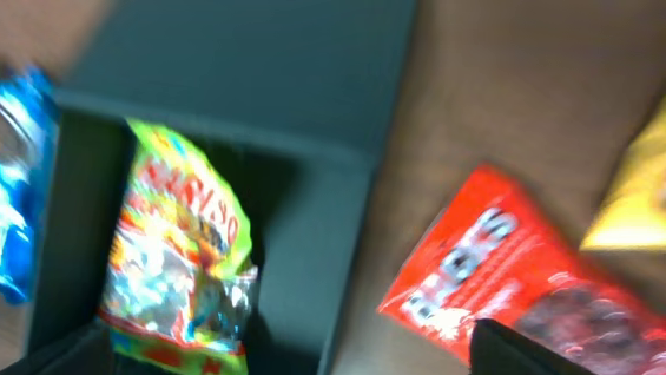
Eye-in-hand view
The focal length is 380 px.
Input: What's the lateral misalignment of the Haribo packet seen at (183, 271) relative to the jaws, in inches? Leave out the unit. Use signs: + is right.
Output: -2.9
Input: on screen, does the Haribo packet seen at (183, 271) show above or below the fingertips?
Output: above
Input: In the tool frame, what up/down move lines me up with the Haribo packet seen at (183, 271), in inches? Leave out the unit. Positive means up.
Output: -3.1
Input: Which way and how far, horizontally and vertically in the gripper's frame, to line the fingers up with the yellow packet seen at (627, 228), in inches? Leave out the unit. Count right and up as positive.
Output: [7.5, -1.0]
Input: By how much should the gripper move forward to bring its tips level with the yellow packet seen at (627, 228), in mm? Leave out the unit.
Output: 119
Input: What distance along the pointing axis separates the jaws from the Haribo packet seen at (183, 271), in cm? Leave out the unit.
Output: 15.4
